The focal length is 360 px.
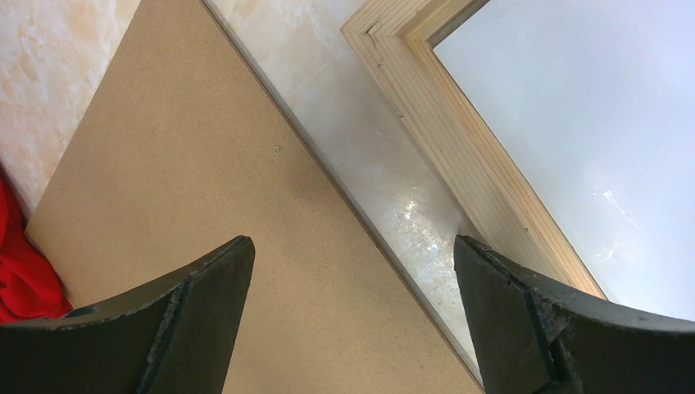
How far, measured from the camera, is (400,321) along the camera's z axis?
0.175m

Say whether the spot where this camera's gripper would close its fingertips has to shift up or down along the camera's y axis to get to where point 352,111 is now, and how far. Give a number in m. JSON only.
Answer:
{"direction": "up", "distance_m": 0.056}

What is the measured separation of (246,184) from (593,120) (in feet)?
0.505

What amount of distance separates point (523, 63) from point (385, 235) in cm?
8.8

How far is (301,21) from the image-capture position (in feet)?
0.481

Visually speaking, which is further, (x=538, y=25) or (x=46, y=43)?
(x=46, y=43)

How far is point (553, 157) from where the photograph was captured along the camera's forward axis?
12.5 cm

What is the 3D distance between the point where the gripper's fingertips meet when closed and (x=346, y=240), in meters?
0.023

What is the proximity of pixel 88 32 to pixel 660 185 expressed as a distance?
281 millimetres

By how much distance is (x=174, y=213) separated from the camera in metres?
0.218

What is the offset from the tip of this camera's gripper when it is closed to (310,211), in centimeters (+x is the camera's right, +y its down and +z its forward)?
(-2.1, -1.2, 2.5)

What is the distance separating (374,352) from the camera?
0.621 feet

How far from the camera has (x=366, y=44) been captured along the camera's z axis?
0.412ft

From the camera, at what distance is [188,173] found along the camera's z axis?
20.2 centimetres

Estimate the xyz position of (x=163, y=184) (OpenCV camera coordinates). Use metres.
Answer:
(-0.115, -0.008, 0.213)

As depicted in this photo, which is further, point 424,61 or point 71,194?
point 71,194

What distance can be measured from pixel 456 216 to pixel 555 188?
0.037 meters

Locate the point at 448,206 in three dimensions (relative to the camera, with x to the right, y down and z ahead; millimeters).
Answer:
(39, 4, 146)

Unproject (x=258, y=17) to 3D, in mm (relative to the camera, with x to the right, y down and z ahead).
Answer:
(-42, -79, 154)

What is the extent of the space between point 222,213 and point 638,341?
7.42 inches

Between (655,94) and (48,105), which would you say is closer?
(655,94)

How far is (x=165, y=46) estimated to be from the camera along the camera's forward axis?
7.09 inches

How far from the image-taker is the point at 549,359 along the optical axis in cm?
7.8

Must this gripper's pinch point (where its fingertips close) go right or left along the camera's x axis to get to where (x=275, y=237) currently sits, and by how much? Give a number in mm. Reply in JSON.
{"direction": "left", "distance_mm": 42}

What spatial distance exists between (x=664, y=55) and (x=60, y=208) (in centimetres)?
36.8

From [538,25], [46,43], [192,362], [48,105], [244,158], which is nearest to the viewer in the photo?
[192,362]

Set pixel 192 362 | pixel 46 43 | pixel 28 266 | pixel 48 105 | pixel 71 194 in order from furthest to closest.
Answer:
pixel 28 266
pixel 71 194
pixel 48 105
pixel 46 43
pixel 192 362
